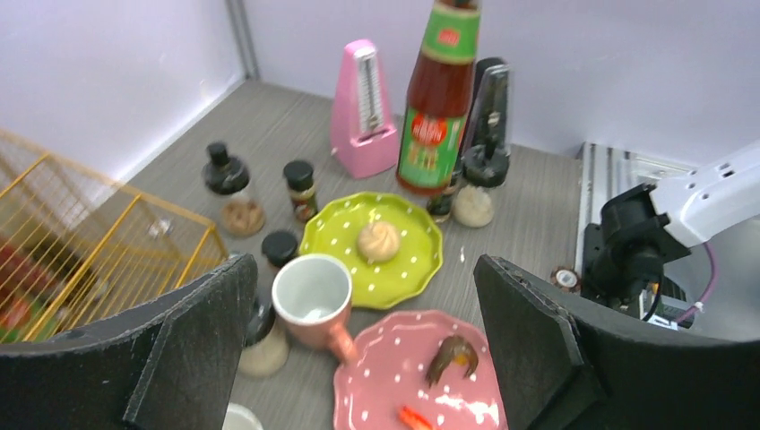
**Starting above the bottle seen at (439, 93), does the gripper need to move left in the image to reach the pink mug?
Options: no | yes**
yes

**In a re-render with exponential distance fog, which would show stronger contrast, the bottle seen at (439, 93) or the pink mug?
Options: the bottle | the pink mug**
the bottle

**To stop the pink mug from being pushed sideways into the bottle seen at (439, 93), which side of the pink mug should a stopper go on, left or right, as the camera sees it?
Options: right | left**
right

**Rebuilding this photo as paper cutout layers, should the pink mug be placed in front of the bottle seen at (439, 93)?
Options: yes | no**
no

